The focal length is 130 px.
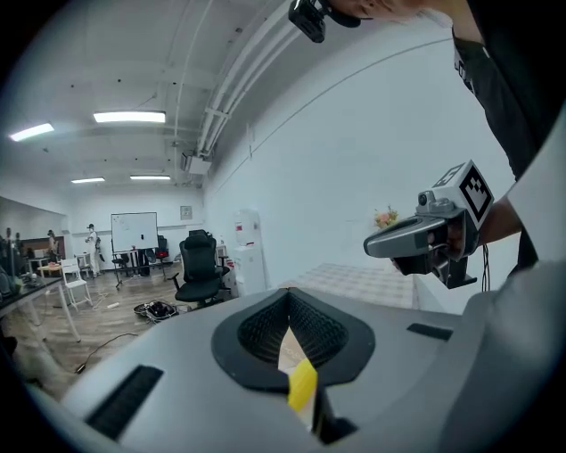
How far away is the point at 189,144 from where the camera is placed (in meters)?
2.633

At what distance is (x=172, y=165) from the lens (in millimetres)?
3305

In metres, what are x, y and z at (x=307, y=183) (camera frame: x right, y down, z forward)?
(0.205, -0.355, 1.061)

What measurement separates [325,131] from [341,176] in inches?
15.68

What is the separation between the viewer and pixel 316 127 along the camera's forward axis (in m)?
0.930

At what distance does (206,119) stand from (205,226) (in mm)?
3962

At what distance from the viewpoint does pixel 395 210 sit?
607 millimetres

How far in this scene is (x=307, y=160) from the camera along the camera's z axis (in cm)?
103.9

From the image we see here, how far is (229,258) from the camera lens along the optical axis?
2.652 metres

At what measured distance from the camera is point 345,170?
81.2 centimetres

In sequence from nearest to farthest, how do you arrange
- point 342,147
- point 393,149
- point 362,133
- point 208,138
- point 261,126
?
point 393,149 < point 362,133 < point 342,147 < point 261,126 < point 208,138

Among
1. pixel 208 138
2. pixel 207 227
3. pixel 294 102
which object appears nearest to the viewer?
pixel 294 102

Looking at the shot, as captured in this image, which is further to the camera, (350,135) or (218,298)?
(218,298)

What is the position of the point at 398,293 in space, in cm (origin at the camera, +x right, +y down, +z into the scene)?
(44.9, 26.5, 39.6)

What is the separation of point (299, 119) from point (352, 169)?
0.763 metres

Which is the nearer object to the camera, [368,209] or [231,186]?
[368,209]

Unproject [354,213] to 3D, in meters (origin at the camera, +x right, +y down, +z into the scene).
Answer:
(0.454, -0.081, 0.795)

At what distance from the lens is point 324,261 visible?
0.989 meters

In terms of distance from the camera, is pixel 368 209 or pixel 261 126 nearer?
pixel 368 209

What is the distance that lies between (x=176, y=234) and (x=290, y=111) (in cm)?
535.0

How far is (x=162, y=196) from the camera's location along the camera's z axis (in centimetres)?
389.4

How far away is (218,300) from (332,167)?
85.25 inches

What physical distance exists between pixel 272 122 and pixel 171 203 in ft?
16.124
